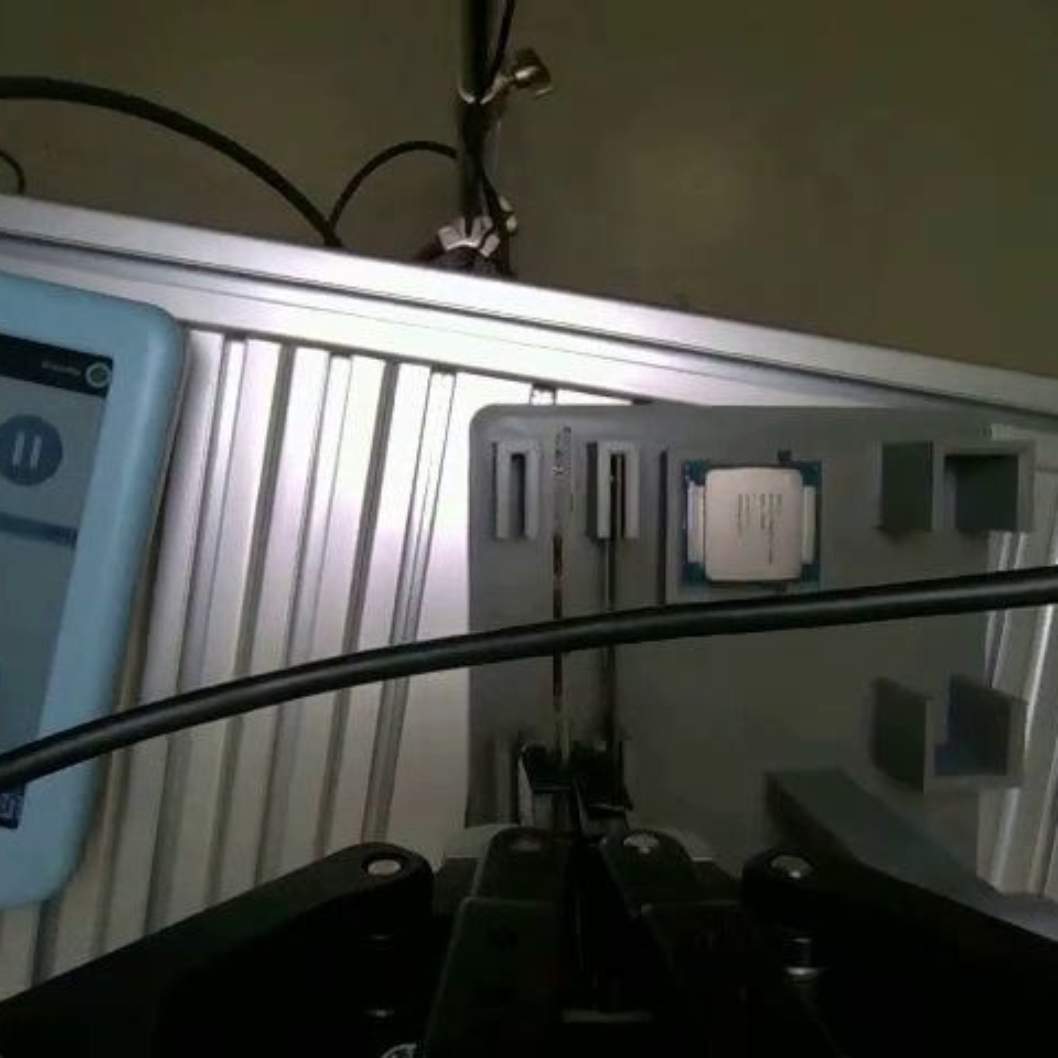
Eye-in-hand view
1. Would panning the wrist camera slightly right bring the square silver processor nearer the image centre?
Yes
2. If this photo were printed and then turned round through a full circle, which side would the square silver processor be on, left or right?
Right
